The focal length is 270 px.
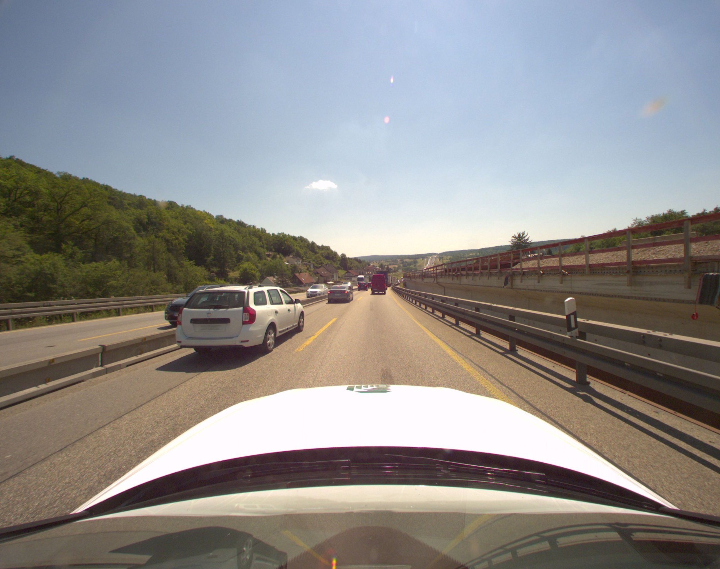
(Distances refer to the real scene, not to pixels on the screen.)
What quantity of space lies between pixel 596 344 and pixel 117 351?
25.5 feet

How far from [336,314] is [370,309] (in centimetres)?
272

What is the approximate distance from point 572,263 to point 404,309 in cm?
928

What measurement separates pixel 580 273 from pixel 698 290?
14.6ft

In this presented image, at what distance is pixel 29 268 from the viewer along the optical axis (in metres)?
38.4

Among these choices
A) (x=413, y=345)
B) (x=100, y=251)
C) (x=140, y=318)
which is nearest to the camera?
(x=413, y=345)

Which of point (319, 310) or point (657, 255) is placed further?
point (319, 310)

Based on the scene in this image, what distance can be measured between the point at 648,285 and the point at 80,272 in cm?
6724

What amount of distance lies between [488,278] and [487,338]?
47.2ft

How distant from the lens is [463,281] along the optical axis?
26.4 m

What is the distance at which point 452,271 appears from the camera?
29.2 meters

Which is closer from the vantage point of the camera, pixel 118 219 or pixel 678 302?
pixel 678 302

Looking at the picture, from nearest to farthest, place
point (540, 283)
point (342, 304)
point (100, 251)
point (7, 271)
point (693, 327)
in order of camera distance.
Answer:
point (693, 327) → point (540, 283) → point (342, 304) → point (7, 271) → point (100, 251)

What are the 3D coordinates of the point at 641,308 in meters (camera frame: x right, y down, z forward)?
(10.09, 0.92, 9.84)

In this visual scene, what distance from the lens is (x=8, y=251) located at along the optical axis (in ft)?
124

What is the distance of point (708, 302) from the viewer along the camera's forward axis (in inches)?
279

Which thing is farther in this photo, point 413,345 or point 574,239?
point 574,239

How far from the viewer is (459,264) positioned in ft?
87.1

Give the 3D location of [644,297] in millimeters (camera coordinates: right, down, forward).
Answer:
(9405, 504, 9056)

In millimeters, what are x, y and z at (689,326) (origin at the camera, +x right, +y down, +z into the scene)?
(10555, 1388, 8764)

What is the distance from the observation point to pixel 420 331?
860 centimetres

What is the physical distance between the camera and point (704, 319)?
27.2 ft

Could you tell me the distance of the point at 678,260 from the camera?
26.0 feet
